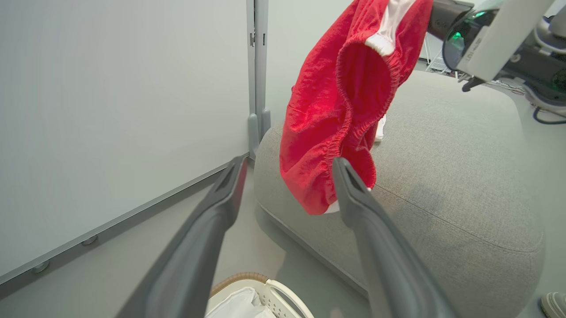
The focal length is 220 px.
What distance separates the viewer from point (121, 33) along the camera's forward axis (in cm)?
41.6

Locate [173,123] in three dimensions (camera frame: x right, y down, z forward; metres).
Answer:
(-0.299, -0.079, 0.577)

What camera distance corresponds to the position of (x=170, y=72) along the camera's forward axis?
51.9 centimetres

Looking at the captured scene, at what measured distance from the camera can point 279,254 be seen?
23.15 inches

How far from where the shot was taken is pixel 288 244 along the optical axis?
2.005 feet

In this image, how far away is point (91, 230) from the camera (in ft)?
1.707

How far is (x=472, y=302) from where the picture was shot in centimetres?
29.2

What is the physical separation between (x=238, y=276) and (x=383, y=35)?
0.423m

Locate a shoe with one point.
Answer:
(553, 305)

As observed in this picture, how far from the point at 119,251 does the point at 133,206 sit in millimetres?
122

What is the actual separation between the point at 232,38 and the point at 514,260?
743mm

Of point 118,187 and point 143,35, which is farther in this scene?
point 118,187

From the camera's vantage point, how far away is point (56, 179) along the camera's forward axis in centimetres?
42.6

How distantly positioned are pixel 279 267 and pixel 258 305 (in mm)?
154

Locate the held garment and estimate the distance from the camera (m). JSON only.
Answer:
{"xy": [340, 102], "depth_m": 0.218}

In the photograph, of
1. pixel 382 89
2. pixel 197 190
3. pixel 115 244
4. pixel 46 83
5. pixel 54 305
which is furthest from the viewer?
pixel 197 190

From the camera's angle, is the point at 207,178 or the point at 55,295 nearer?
the point at 55,295

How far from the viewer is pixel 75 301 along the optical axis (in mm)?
446

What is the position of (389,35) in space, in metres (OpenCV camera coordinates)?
(0.088, -0.097, 0.176)
